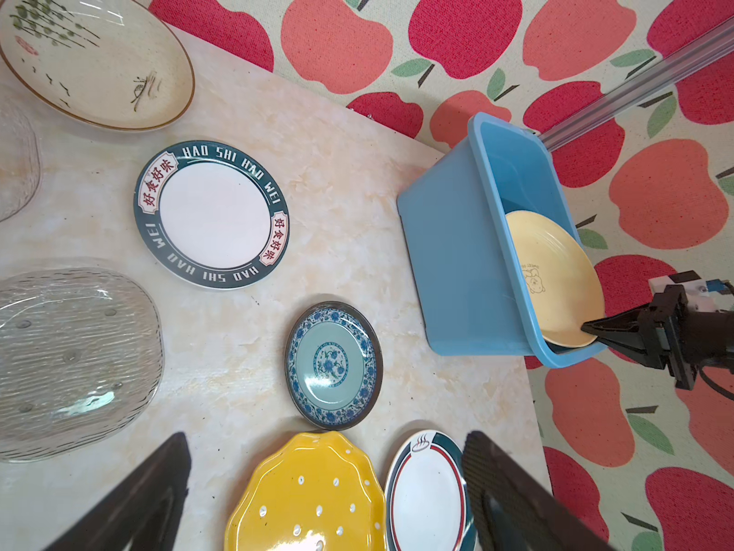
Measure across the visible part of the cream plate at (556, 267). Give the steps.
Actual size ≈ 19.2 cm
Edge pixels: (542, 216), (582, 346)
Size in the image = √((582 - 542)² + (346 - 216)²) = 136 px
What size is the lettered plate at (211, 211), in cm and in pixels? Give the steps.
Actual size ≈ 17.7 cm
Edge pixels: (185, 279), (238, 149)
Size in the image = √((238 - 185)² + (279 - 149)²) = 140 px
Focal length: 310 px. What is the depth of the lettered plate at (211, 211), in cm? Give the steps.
Distance = focal length · actual size / size in the image = 310 · 17.7 / 140 = 39.2 cm
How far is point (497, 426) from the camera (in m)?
0.56
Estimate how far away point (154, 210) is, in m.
0.34
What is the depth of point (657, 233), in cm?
55.4
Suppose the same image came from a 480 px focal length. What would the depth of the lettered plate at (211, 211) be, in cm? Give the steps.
Distance = focal length · actual size / size in the image = 480 · 17.7 / 140 = 60.7 cm
